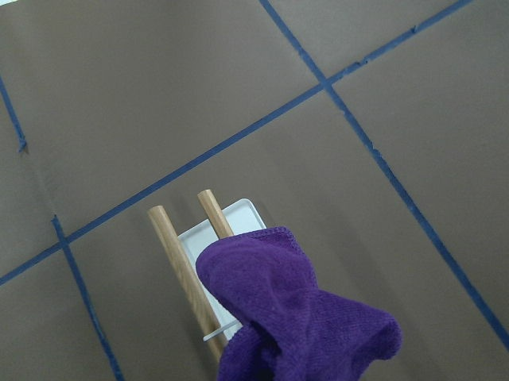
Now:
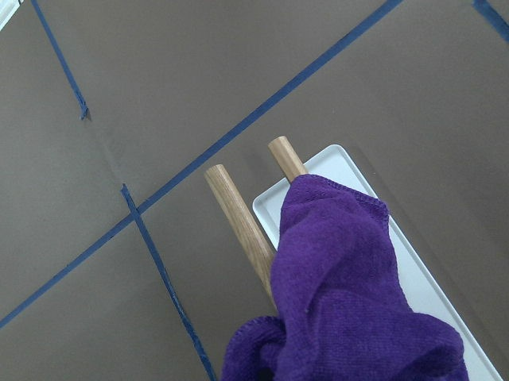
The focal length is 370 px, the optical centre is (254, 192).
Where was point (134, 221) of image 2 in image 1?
[61, 249]
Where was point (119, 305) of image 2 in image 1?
[36, 328]
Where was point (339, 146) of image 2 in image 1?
[248, 200]
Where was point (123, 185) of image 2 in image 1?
[54, 216]
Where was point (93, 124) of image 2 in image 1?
[30, 157]
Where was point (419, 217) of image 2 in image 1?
hidden
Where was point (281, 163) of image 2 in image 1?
[207, 210]
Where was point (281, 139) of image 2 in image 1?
[207, 191]
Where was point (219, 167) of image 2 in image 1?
[159, 207]
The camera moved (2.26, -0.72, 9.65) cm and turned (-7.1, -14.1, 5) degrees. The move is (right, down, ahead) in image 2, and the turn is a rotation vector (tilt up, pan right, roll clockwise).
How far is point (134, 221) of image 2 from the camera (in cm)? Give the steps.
Match in image 1: (61, 249)
Lens distortion: small
With the camera's turn undone = (61, 249) rotated by (7.1, 14.1, -5) degrees = (170, 211)
Disparity in x = 170 - 134 = 36 px
Pixels from centre = 170 - 254 = -84 px
Depth = (focal length × move right - pixels from centre × move ahead) / disparity = (370 × 2.26 - (-84) × 9.65) / 36 = (836.2 - (-810.6)) / 36 = 1646.8 / 36 = 45.7 cm
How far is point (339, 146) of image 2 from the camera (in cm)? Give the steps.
Match in image 1: (248, 200)
Lens distortion: small
With the camera's turn undone = (248, 200) rotated by (7.1, 14.1, -5) degrees = (339, 150)
Disparity in y = 150 - 146 = 4 px, too small to triangulate
Depth by eye ≈ 34.3 cm
